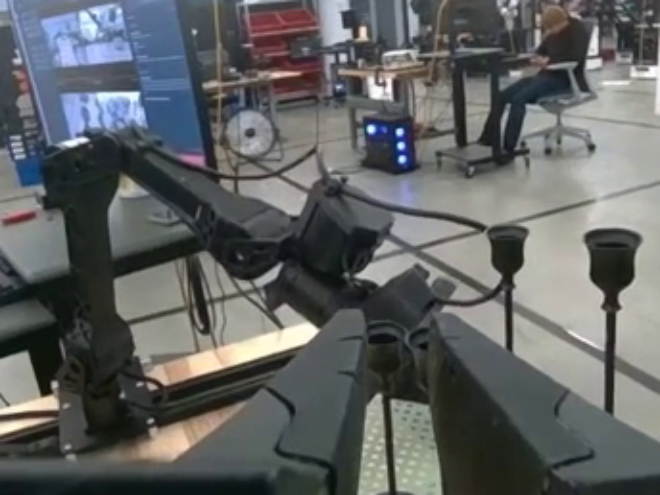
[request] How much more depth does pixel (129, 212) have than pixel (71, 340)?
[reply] 22.8 inches
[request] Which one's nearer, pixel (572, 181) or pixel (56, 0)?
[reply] pixel (56, 0)
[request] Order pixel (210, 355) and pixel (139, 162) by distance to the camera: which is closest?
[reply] pixel (139, 162)
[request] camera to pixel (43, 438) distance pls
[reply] 33.2 inches
